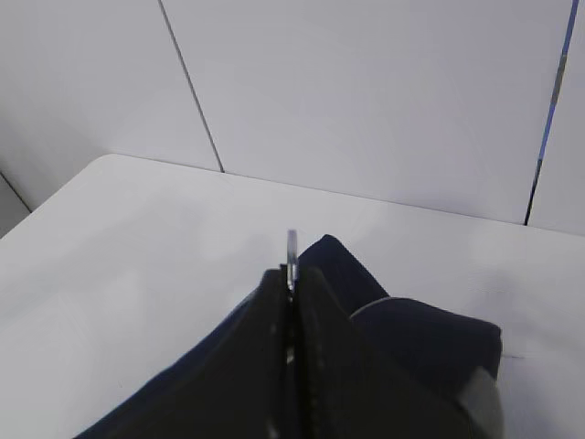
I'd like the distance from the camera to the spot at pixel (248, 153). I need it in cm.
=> About 65.5 centimeters
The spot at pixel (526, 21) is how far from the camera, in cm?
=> About 37.1 centimeters
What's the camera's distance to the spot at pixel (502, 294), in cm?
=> About 44.8 centimeters
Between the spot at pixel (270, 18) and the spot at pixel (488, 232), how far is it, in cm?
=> About 33.9 centimeters
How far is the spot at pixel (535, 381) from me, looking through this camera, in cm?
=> About 37.8 centimeters
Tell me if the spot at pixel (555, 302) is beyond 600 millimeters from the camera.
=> No
